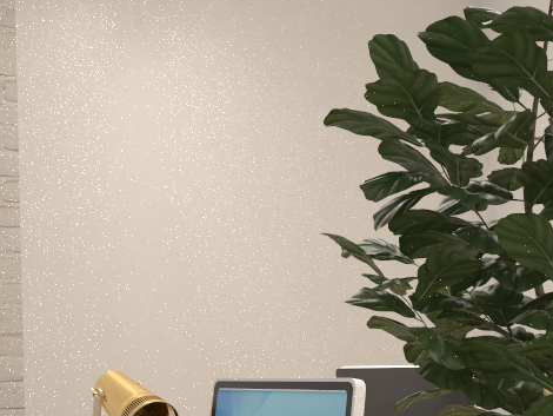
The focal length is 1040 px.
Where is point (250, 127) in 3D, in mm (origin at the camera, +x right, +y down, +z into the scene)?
(-92, -277, 3636)

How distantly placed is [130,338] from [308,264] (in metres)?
0.74

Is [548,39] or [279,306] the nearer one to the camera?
[548,39]

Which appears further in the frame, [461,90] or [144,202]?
[144,202]

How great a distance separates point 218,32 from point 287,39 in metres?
0.29

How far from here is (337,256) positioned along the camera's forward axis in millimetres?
3771

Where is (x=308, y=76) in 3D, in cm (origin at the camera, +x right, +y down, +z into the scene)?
(12, -48, 381)

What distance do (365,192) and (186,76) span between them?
2468 millimetres

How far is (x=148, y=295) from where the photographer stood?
3334mm

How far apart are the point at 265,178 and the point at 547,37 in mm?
2557

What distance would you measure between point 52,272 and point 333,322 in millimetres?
1068

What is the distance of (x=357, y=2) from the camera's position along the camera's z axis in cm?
398

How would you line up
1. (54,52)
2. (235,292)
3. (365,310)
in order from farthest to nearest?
1. (365,310)
2. (235,292)
3. (54,52)

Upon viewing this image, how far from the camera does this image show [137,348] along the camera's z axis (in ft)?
10.8

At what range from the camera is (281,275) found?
3627mm

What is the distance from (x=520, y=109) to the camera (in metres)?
4.13

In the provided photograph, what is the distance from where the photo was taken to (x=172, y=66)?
11.5ft

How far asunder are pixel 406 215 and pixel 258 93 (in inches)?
99.0

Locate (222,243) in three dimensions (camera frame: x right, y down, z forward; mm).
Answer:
(-180, 120, 3513)

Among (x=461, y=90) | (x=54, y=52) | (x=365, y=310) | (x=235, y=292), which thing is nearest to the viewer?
(x=461, y=90)

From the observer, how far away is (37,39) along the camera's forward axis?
3242mm

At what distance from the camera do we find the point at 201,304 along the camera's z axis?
11.3 feet
